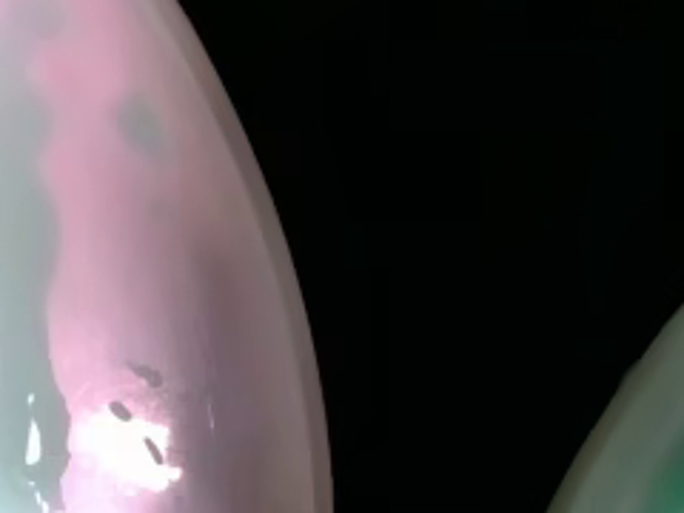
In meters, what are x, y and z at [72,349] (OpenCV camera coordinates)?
(-0.029, 0.010, 0.098)

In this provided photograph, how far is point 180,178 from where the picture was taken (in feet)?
0.303

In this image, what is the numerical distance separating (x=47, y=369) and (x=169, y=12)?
40mm

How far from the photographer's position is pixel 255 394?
0.092 meters

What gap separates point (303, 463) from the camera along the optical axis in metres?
0.090

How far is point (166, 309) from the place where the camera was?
0.309 feet

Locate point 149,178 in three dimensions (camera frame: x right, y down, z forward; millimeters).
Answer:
(-20, -8, 93)

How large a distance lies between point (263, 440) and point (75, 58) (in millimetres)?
43

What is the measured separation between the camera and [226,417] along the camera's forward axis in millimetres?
93

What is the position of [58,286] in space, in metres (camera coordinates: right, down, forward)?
(-0.030, 0.003, 0.097)

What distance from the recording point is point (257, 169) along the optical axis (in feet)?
0.299

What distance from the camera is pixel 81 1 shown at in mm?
91

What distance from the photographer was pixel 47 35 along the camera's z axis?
0.093 m

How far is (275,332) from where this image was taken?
0.091 m

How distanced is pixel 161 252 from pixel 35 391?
0.074 feet

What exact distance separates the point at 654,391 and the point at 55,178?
0.063 meters
